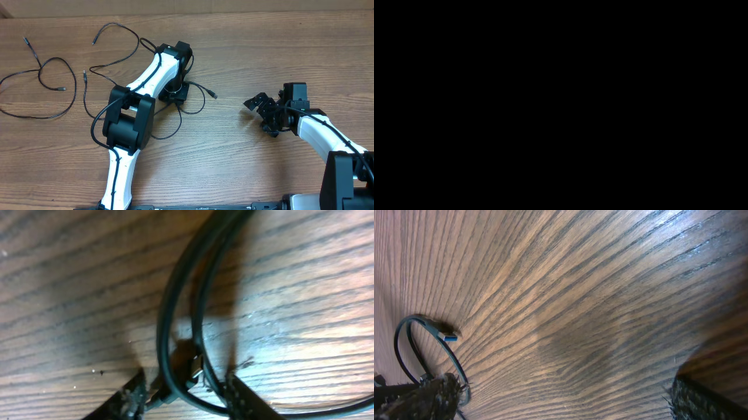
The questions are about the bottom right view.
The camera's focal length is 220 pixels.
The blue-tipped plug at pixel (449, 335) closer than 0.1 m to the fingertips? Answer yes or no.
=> no
